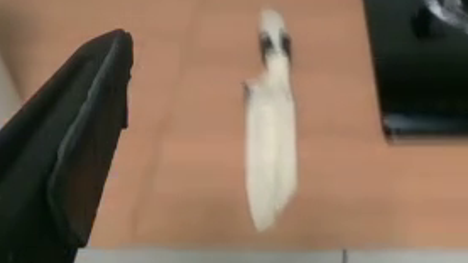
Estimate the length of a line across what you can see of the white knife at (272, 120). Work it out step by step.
Real size ≈ 3.7 cm
Endpoints: (247, 120), (294, 120)
Size in the image = 294 - 247 = 47 px
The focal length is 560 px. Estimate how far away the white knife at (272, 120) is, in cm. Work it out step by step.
Depth = focal length * real size / size in the image = 560 * 3.7 / 47 = 44.1 cm
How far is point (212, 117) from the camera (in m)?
0.454
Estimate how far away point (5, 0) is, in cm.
61.3
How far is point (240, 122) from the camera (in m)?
0.448
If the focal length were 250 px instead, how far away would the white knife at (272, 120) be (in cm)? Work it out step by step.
Depth = focal length * real size / size in the image = 250 * 3.7 / 47 = 19.7 cm
